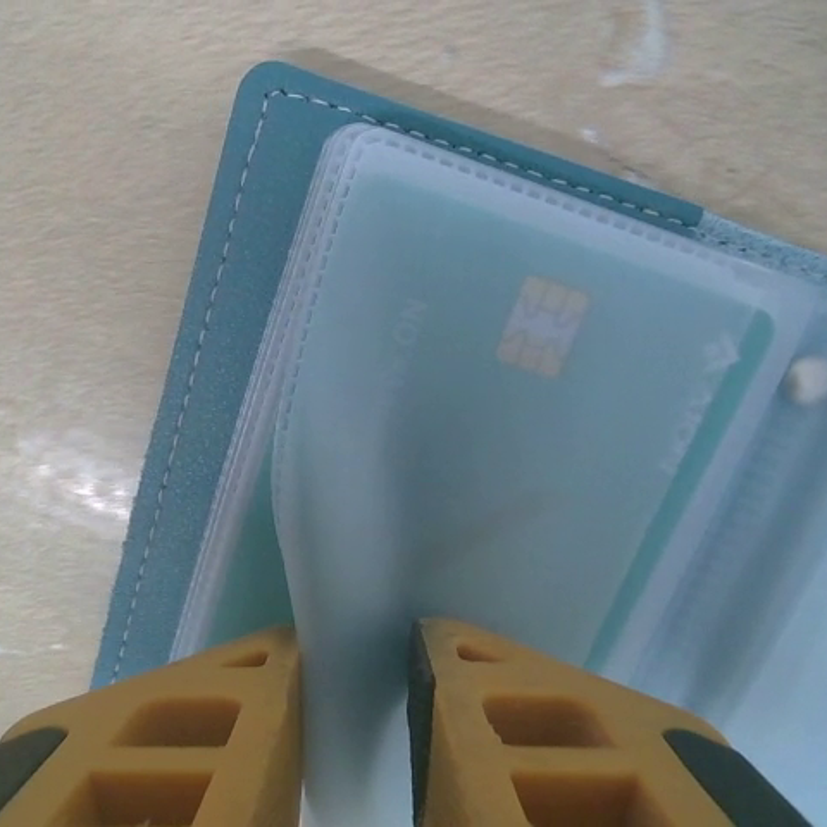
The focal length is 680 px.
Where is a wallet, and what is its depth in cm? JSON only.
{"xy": [491, 386], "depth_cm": 8.6}
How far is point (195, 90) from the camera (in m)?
0.088
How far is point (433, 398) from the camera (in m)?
0.086
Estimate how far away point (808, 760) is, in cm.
9.8
